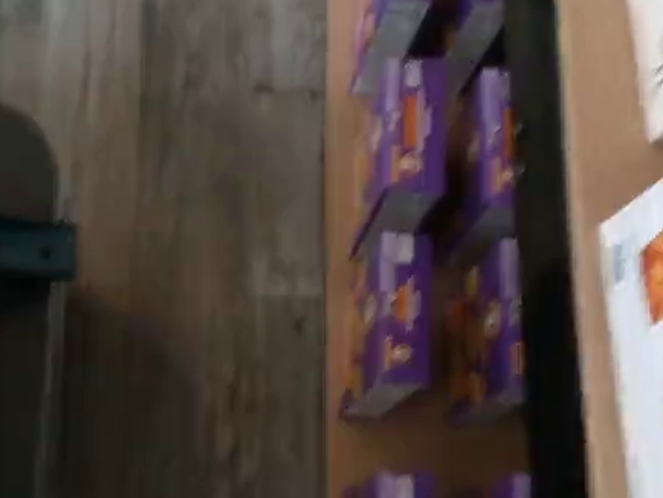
How much distance separates the camera from the point at (x=150, y=202)?
About 43.9 inches

Say which is nearer to the lens: the point at (x=229, y=342) or the point at (x=28, y=423).
The point at (x=28, y=423)

Estimate the camera's range to the point at (x=408, y=284).
About 32.7 inches

what is distance of the point at (x=87, y=171) to the camera
About 43.9 inches

Using depth, how far is the point at (x=87, y=171) from the point at (x=483, y=416)?
About 21.6 inches

What's the depth to the point at (x=240, y=174)?
About 45.1 inches

